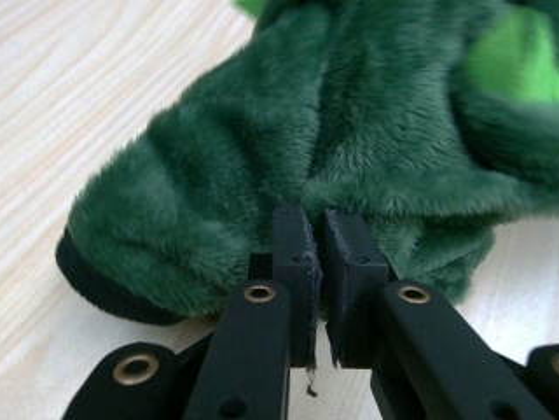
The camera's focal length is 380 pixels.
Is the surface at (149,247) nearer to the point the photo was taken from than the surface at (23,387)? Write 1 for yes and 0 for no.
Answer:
1
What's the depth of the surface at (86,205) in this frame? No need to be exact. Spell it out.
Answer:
nine centimetres
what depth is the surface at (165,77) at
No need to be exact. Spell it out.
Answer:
twenty centimetres
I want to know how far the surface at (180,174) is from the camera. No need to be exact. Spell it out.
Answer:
ten centimetres
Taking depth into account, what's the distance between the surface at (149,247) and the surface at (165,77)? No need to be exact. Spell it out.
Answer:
thirteen centimetres
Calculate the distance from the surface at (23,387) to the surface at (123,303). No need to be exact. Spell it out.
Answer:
six centimetres
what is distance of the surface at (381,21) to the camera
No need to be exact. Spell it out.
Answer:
ten centimetres
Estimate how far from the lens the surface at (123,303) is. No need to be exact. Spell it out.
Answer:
nine centimetres
